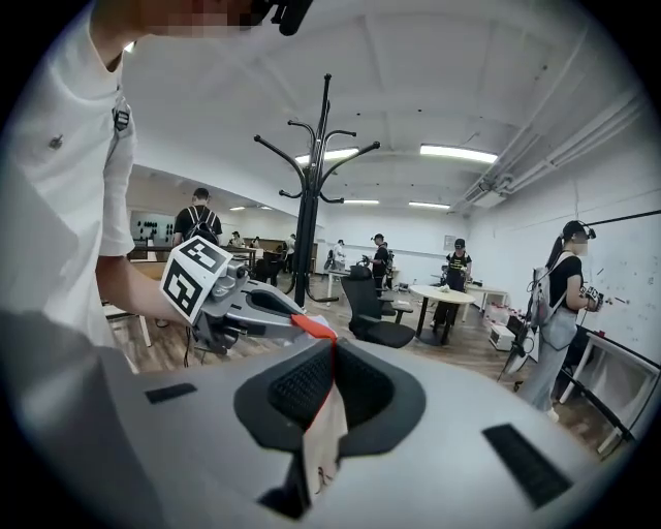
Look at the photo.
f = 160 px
How far back from the lens is the round desk @ column 447, row 297? (Unit: feet) Round it.
About 6ft.
Which is farther away in this picture, the spot at pixel column 422, row 269 or the spot at pixel column 208, row 313?
I think the spot at pixel column 422, row 269.
How far is the spot at pixel column 216, row 167 from where the picture was taken? (Unit: feet) Round it.
About 8ft.
